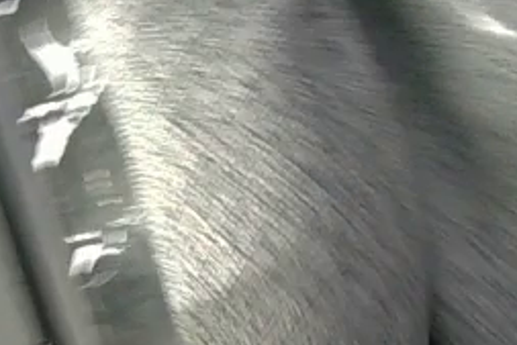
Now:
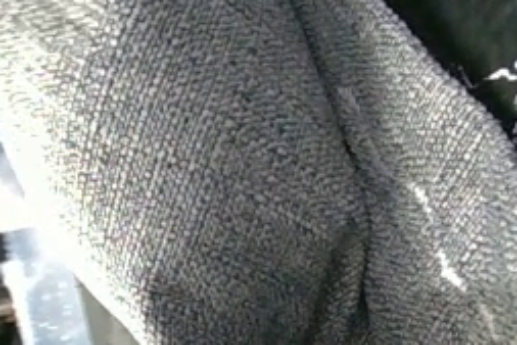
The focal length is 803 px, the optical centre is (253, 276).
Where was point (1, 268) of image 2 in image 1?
out of view
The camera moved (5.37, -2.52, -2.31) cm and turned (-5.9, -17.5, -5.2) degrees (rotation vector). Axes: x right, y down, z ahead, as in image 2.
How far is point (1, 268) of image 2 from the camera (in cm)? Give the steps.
Match in image 1: out of view, so can't triangulate
Estimated depth ≈ 83.0 cm
